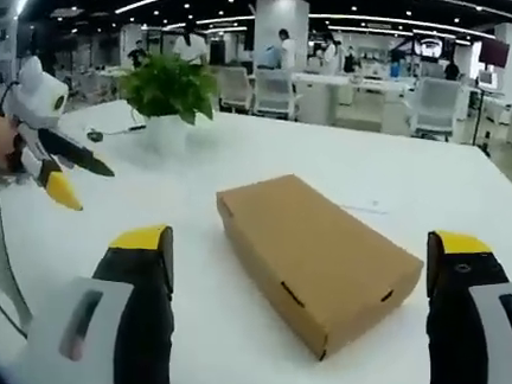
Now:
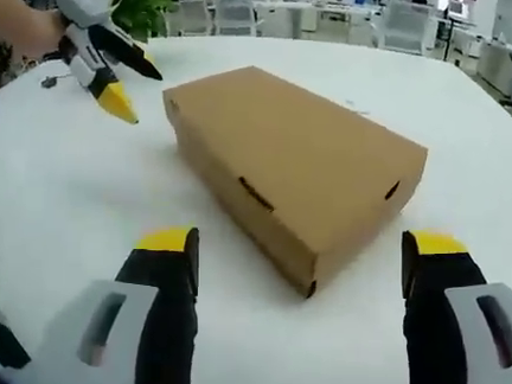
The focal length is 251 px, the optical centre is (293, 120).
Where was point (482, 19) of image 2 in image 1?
[511, 87]
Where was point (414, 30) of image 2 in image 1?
[445, 105]
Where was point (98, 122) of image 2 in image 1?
[148, 195]
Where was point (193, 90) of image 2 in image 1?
[242, 195]
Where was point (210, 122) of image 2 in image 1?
[257, 231]
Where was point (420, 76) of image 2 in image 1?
[443, 167]
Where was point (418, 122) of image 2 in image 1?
[433, 219]
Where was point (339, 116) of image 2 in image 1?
[358, 232]
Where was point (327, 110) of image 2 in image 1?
[349, 226]
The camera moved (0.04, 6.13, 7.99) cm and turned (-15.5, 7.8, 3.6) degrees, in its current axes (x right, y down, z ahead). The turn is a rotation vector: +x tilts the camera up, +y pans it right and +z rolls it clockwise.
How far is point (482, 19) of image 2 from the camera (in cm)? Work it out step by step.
In image 1: (511, 87)
Lens distortion: too large to triangulate
Estimated depth: about 439.3 cm
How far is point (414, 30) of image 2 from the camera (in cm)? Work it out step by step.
In image 1: (445, 105)
Lens distortion: too large to triangulate
Estimated depth: about 210.9 cm
